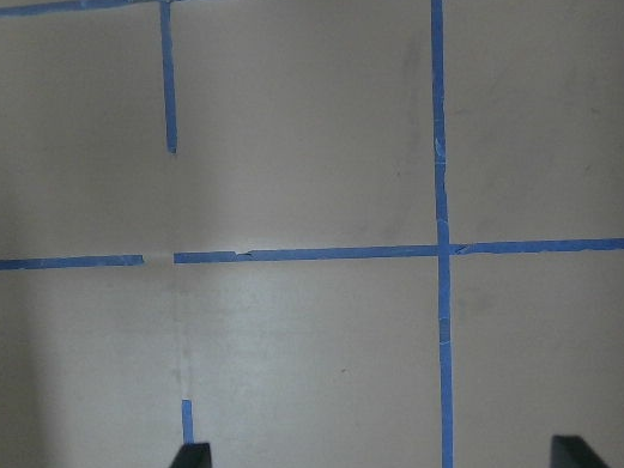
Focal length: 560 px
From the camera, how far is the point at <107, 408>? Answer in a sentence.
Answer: Relative to the camera, the point at <107, 408> sits at a depth of 0.551 metres.
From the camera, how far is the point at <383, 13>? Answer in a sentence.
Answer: Relative to the camera, the point at <383, 13> sits at a depth of 0.487 metres.
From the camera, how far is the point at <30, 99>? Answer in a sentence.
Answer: Relative to the camera, the point at <30, 99> sits at a depth of 0.542 metres.
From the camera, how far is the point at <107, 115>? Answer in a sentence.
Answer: Relative to the camera, the point at <107, 115> sits at a depth of 0.532 metres.
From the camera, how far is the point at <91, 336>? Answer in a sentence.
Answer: Relative to the camera, the point at <91, 336> sits at a depth of 0.549 metres.
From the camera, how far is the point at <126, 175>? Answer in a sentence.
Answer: Relative to the camera, the point at <126, 175> sits at a depth of 0.533 metres.
